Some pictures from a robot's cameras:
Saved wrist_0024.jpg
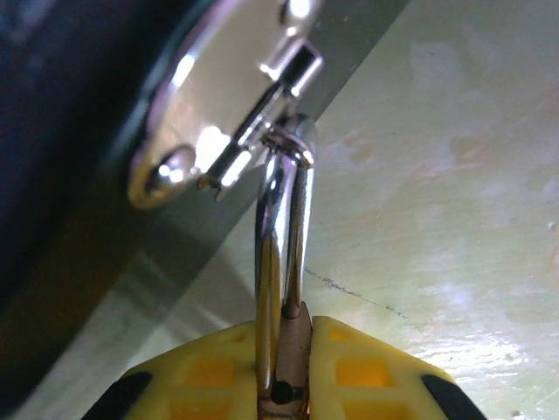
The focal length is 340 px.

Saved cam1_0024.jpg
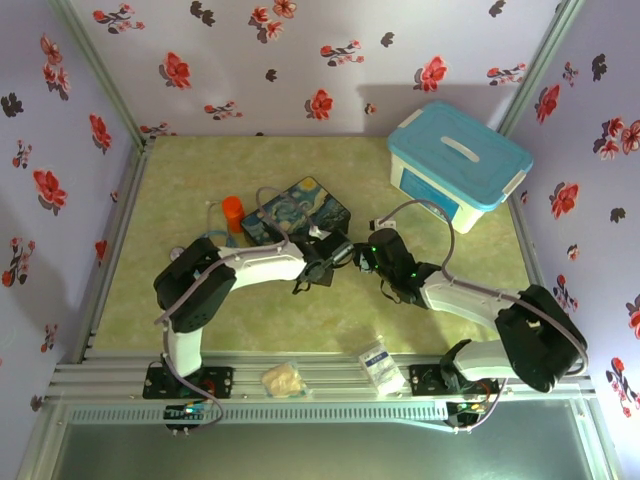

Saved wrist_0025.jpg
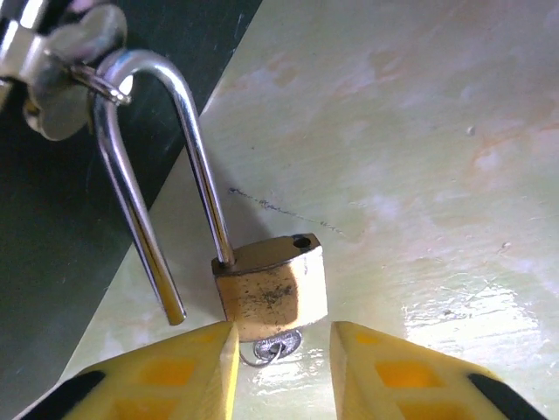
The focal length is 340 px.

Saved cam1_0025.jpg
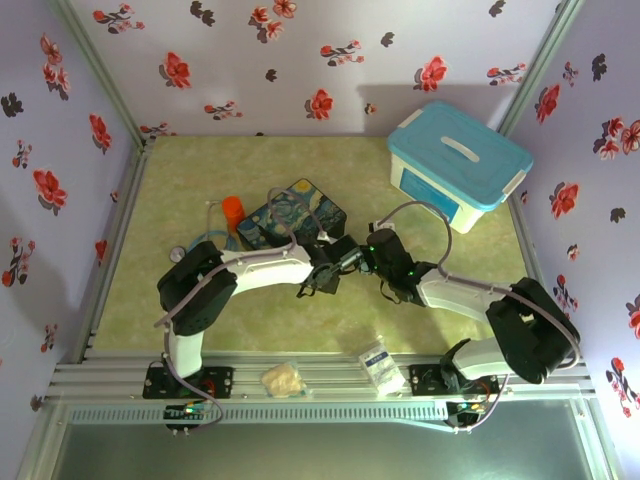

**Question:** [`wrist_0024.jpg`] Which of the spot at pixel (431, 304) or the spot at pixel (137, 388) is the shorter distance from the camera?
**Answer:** spot at pixel (137, 388)

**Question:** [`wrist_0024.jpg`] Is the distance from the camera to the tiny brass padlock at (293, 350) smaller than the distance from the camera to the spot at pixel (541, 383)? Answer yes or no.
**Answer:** Yes

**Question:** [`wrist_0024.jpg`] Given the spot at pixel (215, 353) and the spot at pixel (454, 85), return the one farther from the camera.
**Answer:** spot at pixel (454, 85)

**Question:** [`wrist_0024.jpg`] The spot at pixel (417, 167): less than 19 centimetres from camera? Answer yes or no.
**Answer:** Yes

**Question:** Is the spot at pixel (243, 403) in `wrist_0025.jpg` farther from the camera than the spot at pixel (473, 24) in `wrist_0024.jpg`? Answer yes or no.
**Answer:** Yes

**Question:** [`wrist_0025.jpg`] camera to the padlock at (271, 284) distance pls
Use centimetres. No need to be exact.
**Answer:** 9

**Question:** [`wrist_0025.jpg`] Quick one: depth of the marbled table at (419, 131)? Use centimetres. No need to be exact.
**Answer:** 10

